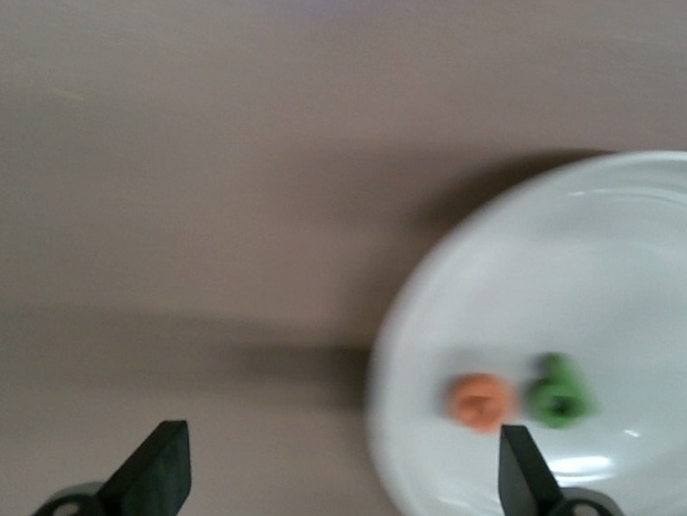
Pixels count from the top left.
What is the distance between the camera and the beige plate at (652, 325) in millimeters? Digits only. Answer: 214
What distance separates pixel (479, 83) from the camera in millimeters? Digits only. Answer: 186
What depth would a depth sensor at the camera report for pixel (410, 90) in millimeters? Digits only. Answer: 187
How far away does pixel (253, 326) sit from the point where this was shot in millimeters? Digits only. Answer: 219
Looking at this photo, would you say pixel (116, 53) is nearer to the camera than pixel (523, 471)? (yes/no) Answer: No
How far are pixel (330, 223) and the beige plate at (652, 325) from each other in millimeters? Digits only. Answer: 143
